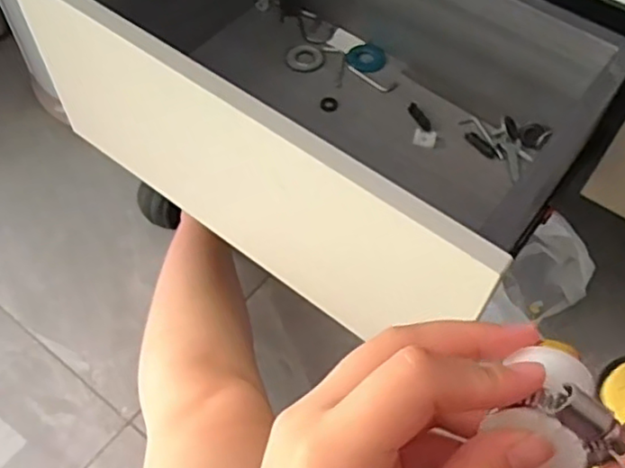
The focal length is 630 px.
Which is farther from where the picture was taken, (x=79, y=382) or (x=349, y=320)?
(x=79, y=382)

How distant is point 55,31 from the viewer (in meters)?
0.58

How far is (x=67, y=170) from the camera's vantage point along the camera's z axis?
37.72 inches

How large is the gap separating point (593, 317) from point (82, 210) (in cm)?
74.6

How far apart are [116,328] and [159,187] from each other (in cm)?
26.8

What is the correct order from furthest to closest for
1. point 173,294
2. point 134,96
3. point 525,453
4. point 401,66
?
point 401,66, point 173,294, point 134,96, point 525,453

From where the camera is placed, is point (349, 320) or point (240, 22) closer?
point (349, 320)

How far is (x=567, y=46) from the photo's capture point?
1.961ft

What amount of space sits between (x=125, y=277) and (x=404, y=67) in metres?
0.47

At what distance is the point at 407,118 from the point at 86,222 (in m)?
0.49

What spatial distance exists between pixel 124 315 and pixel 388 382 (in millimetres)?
738

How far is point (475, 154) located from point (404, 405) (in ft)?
1.76

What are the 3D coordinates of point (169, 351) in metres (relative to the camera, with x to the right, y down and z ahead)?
(-0.139, 0.115, 0.615)

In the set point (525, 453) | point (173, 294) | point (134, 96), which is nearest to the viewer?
point (525, 453)

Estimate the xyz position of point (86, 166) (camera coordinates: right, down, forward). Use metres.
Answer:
(-0.345, -0.104, 0.963)

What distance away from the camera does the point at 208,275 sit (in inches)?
26.35

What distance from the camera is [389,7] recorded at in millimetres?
705

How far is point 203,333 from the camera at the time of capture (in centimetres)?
62.8

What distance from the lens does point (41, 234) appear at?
2.936 ft

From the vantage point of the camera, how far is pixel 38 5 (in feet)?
1.85

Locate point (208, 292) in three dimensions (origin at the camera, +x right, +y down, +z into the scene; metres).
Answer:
(-0.108, 0.061, 0.657)

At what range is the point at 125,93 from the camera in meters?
0.58
